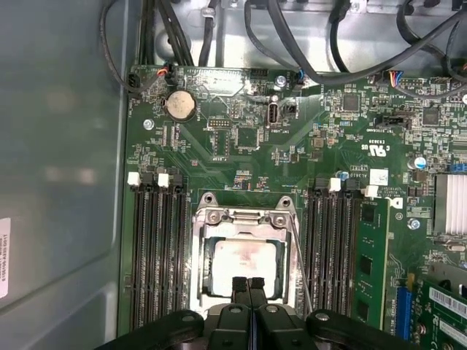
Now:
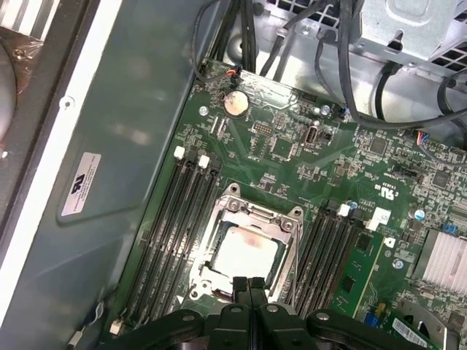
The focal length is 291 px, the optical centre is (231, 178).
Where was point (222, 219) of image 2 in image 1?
[206, 236]
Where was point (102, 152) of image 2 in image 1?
[10, 214]
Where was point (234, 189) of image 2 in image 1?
[209, 199]
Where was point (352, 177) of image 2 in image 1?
[334, 145]
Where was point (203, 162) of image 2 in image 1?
[162, 181]
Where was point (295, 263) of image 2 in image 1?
[301, 259]
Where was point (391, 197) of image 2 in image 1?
[383, 154]
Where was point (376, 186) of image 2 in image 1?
[362, 146]
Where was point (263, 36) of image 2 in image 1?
[190, 23]
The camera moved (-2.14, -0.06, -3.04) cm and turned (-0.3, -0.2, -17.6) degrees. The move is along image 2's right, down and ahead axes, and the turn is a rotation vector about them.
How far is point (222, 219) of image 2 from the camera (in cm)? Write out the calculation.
Same point in image 1: (206, 236)
Lens distortion: small
With the camera's turn undone = (206, 236) rotated by (0.3, 0.2, 17.6) degrees = (191, 224)
Disparity in x = 191 - 222 = -31 px
Pixels from centre = 191 - 231 = -40 px
Depth = (focal length * move right - pixels from centre * move ahead) / disparity = (291 * (-2.14) - (-40) * (-3.04)) / (-31) = (-622.74 - 121.6) / (-31) = -744.34 / (-31) = 24.0 cm
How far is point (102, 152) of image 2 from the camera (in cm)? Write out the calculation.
Same point in image 1: (10, 214)
Lens distortion: small
With the camera's turn undone = (10, 214) rotated by (0.3, 0.2, 17.6) degrees = (11, 144)
Disparity in x = 11 - 102 = -91 px
Pixels from centre = 11 - 231 = -220 px
Depth = (focal length * move right - pixels from centre * move ahead) / disparity = (291 * (-2.14) - (-220) * (-3.04)) / (-91) = (-622.74 - 668.8) / (-91) = -1291.54 / (-91) = 14.2 cm
